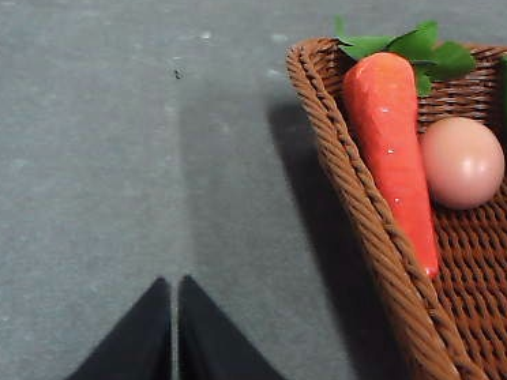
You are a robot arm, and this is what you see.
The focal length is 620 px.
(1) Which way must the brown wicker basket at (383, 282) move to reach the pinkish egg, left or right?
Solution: right
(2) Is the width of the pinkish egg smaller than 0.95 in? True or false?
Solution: false
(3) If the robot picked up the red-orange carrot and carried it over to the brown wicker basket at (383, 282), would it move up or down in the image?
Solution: down
